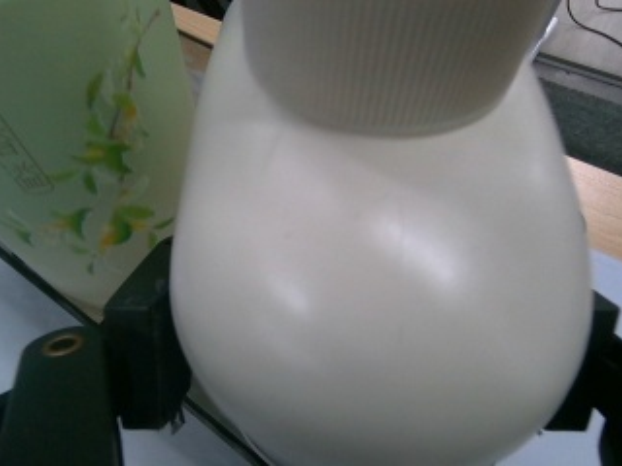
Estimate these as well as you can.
camera-to-spot at pixel 609,82 distance: 1331 millimeters
sensor-to-round cream-white bottle at 380,290 distance: 51 millimeters
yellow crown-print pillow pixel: not in frame
foreground pick, the spot at pixel 595,222 vs the spot at pixel 121,109: the spot at pixel 121,109
